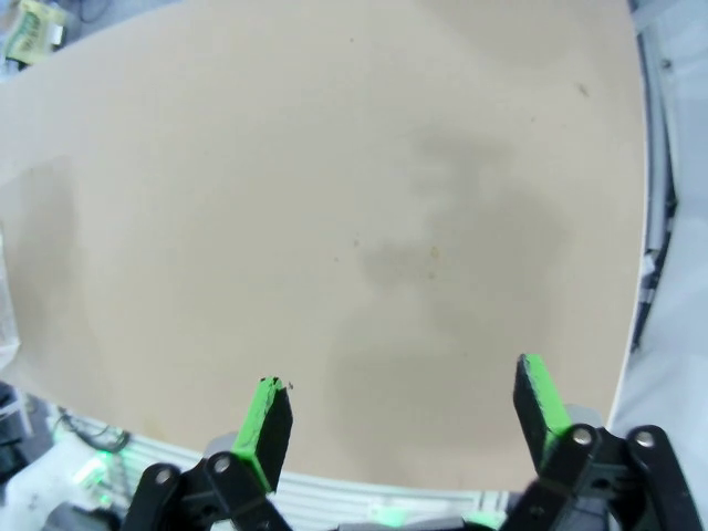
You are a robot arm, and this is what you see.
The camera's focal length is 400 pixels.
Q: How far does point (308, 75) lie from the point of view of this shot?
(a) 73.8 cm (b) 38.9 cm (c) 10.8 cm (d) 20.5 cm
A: b
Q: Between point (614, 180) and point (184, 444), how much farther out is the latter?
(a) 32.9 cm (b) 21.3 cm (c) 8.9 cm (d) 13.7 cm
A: c
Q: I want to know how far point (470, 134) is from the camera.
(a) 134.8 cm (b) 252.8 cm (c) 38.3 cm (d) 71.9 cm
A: c
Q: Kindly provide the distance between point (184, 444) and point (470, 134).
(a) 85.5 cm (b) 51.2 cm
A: b
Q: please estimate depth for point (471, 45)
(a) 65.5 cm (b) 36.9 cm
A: b
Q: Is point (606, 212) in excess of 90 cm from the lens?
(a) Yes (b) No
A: b
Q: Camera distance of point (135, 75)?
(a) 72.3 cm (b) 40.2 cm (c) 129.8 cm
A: b
